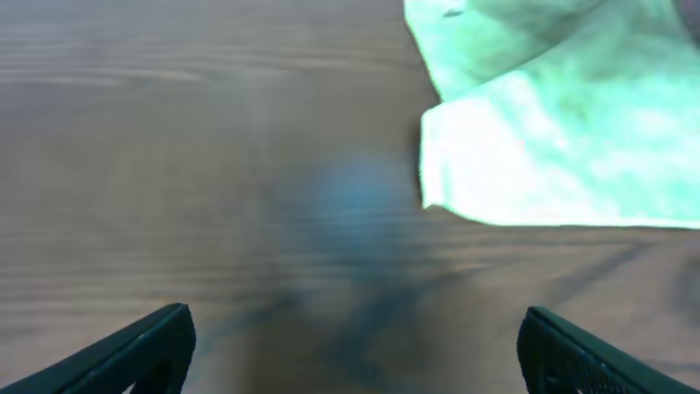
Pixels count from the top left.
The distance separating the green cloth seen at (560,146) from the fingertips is 25.2 cm.
